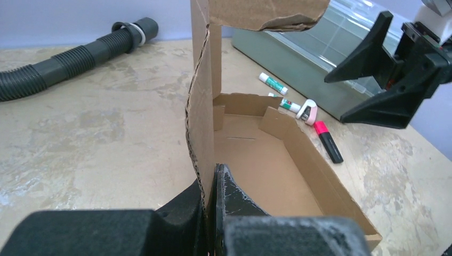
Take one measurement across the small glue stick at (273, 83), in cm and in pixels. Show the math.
Actual size ~ 8.1 cm
Edges: (260, 75), (286, 92)
Apparent size = sqrt((286 - 260)**2 + (92 - 75)**2) = 31 px
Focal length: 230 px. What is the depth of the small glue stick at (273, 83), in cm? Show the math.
Depth = focal length * actual size / apparent size = 230 * 8.1 / 31 = 60.1 cm
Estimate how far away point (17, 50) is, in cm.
47.4
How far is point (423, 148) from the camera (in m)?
0.592
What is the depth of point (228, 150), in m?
0.431
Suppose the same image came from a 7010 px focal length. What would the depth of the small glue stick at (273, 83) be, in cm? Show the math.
Depth = focal length * actual size / apparent size = 7010 * 8.1 / 31 = 1831.6 cm
